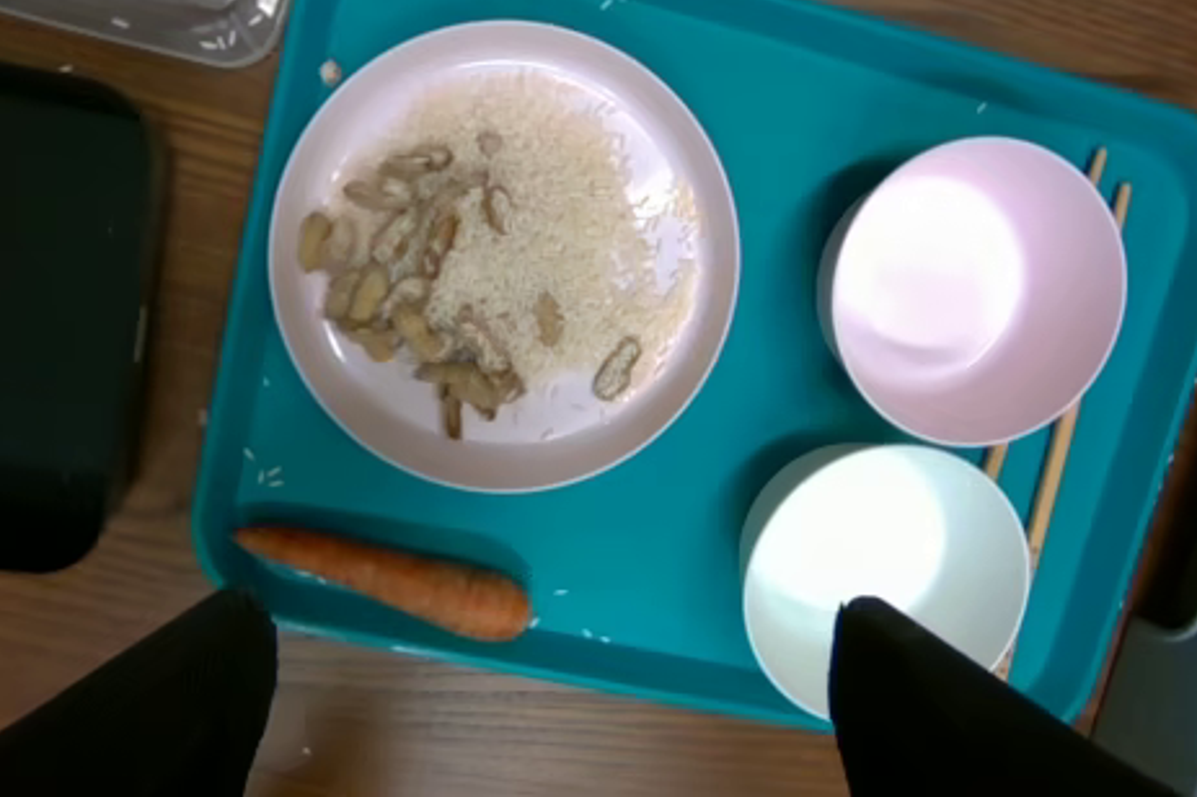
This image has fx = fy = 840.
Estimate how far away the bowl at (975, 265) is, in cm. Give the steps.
Real size ~ 11.5 cm
Edges: (882, 182), (1074, 399)
Size in the image = sqrt((1074 - 882)**2 + (399 - 182)**2) = 290 px
Depth = focal length * real size / size in the image = 840 * 11.5 / 290 = 33.3 cm
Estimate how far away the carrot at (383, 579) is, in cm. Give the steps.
Real size ~ 12.4 cm
Edges: (241, 544), (529, 616)
Size in the image = sqrt((529 - 241)**2 + (616 - 544)**2) = 297 px
Depth = focal length * real size / size in the image = 840 * 12.4 / 297 = 35.1 cm
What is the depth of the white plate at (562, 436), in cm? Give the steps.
Real size ~ 18.9 cm
Edges: (504, 21), (504, 490)
Size in the image = 490 - 21 = 469 px
Depth = focal length * real size / size in the image = 840 * 18.9 / 469 = 33.9 cm
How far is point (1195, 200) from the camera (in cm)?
37.0
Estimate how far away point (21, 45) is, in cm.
32.8
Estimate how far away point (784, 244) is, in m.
0.36
